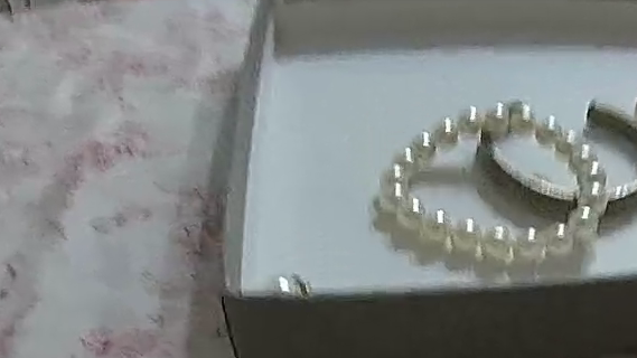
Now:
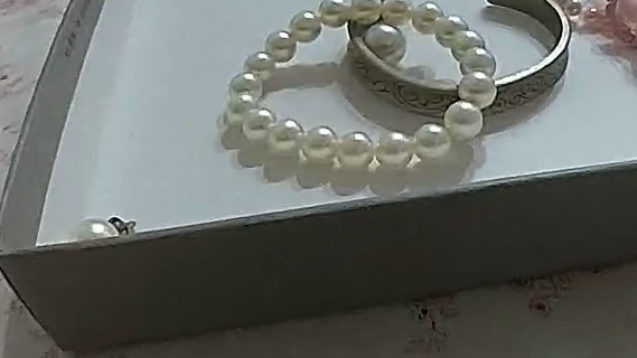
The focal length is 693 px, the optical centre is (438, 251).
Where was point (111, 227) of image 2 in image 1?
[293, 284]
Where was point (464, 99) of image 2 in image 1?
[582, 206]
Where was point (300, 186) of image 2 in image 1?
[447, 269]
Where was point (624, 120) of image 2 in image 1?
out of view
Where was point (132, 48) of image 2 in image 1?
[275, 129]
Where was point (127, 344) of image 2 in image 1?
out of view
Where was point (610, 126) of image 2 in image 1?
out of view
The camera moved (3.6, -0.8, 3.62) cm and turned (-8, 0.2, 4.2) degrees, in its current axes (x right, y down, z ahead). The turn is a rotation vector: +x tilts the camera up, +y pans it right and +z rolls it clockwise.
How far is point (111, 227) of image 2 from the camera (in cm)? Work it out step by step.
Match in image 1: (293, 284)
Lens distortion: too large to triangulate
Depth by eye ≈ 15.3 cm
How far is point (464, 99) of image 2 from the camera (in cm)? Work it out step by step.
Match in image 1: (582, 206)
Lens distortion: small
With the camera's turn undone = (582, 206) rotated by (8, -0.2, -4.2) degrees = (575, 97)
Disparity in x = 575 − 464 = 111 px
Pixels from centre = 575 − 438 = 137 px
Depth = (focal length × move right − pixels from centre × move ahead) / disparity = (693 × 3.6 − 137 × 3.62) / 111 = (2494.8 − 495.94) / 111 = 1998.86 / 111 = 18.0 cm
